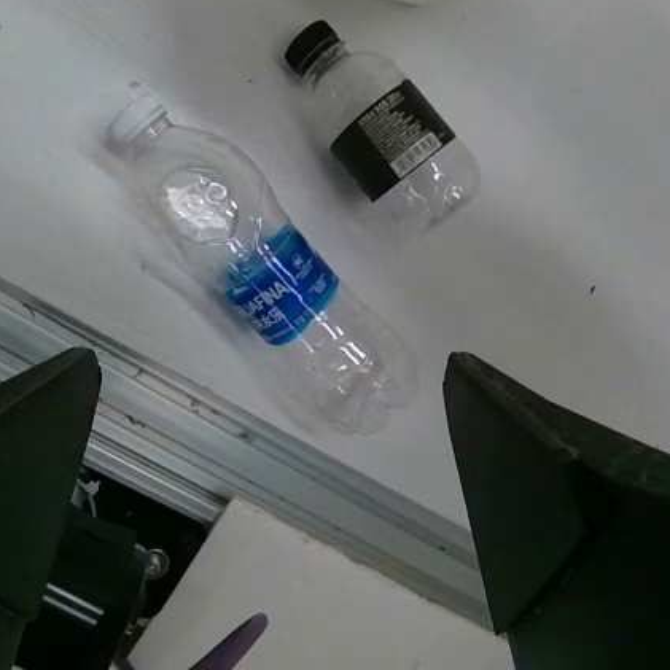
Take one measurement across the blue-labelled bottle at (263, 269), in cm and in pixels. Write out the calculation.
Physical size ~ 22.2 cm
Edges: (129, 109), (386, 415)
Size in pixels = sqrt((386 - 129)**2 + (415 - 109)**2) = 400 px
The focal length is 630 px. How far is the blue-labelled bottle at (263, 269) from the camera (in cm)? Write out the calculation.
Distance from the camera = focal length * physical size / size in pixels = 630 * 22.2 / 400 = 35.0 cm
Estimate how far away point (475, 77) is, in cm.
41.3
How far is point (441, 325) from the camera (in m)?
0.428
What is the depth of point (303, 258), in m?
0.339
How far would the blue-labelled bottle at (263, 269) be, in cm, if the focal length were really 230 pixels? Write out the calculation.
Distance from the camera = focal length * physical size / size in pixels = 230 * 22.2 / 400 = 12.8 cm
